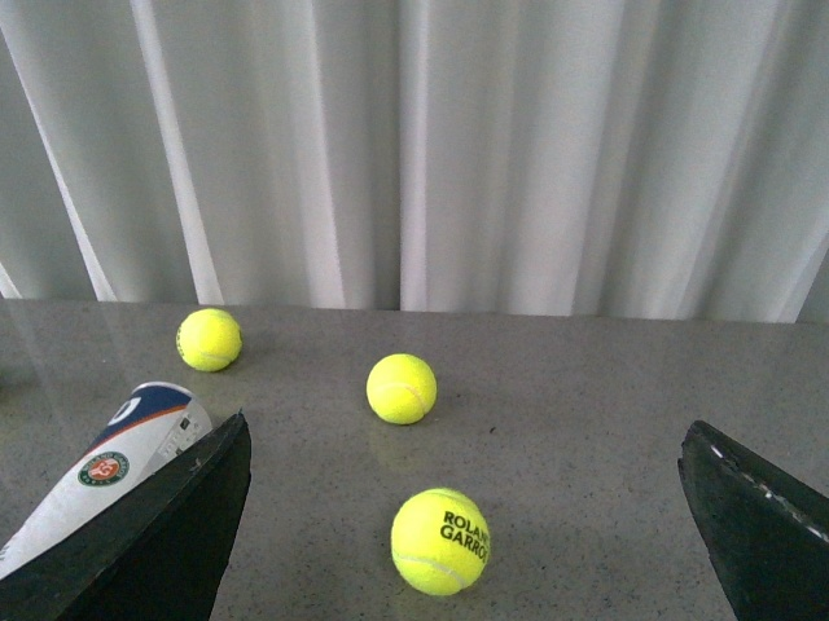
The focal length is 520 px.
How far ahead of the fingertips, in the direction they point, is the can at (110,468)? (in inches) Approx. 7.2in
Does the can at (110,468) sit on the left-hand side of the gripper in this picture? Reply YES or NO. YES
